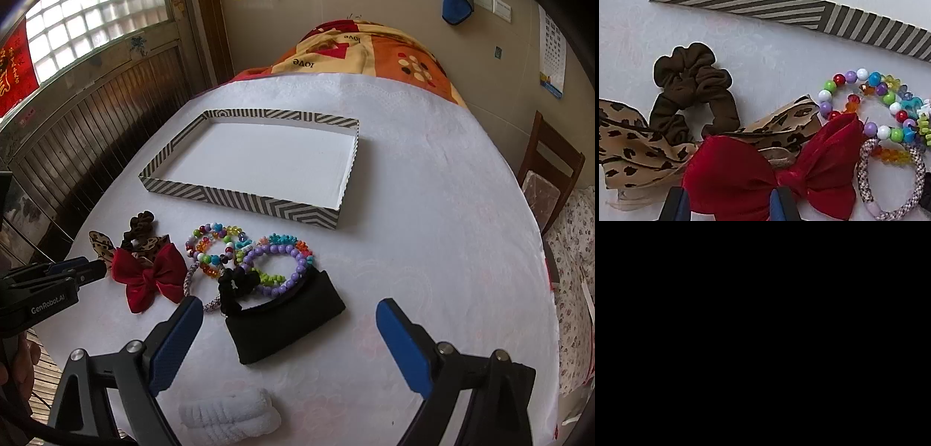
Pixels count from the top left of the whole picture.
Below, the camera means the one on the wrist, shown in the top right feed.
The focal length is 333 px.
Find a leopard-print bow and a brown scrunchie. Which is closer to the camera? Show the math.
Leopard-print bow: at (629, 151), depth ≈ 17.7 cm
Brown scrunchie: at (690, 94), depth ≈ 20.8 cm
Comparison: 17.7 < 20.8
Closer to the camera: leopard-print bow
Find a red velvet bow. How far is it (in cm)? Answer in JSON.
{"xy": [758, 185], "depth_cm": 17.9}
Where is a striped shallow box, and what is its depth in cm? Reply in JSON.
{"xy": [762, 4], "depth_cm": 24.6}
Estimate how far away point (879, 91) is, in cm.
22.7
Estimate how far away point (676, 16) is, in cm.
26.2
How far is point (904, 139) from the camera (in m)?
0.199
